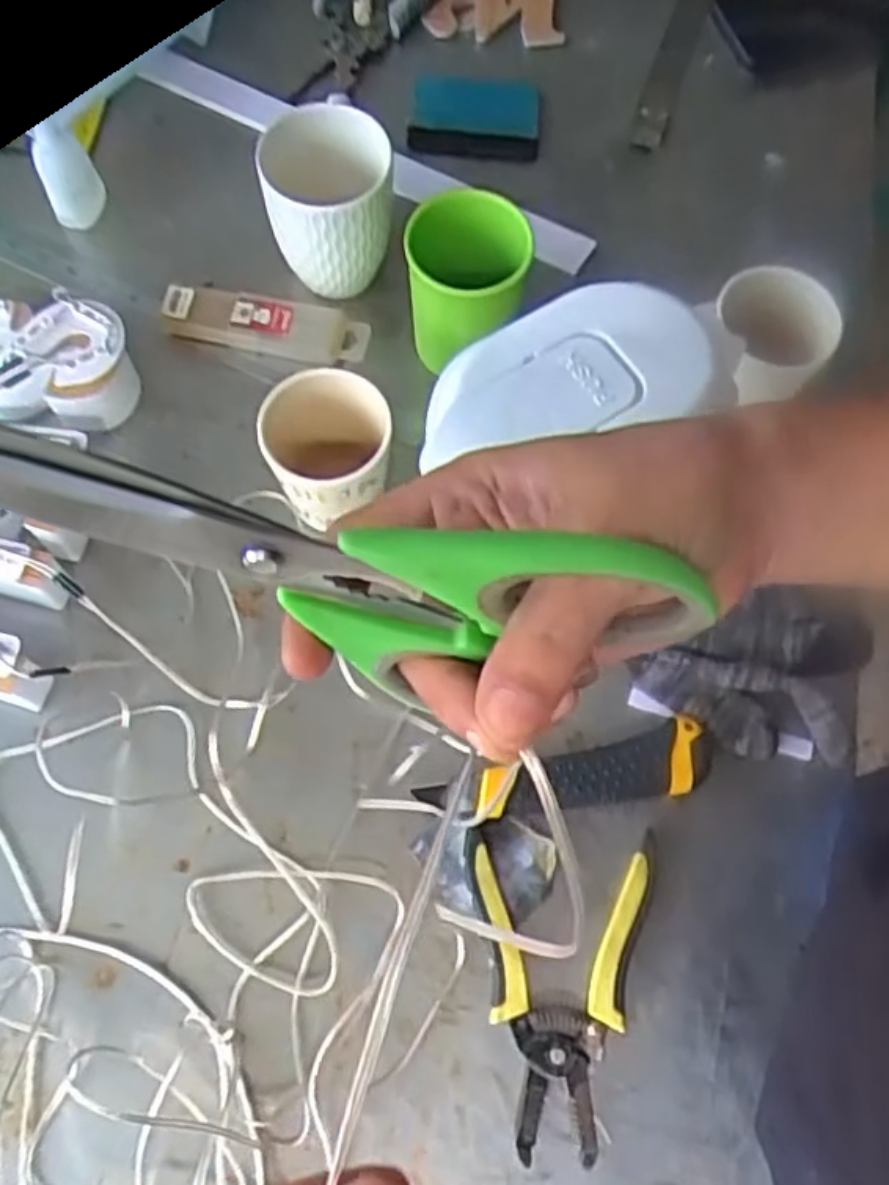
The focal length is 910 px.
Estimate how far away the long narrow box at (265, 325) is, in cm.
61.1
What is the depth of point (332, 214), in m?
0.535
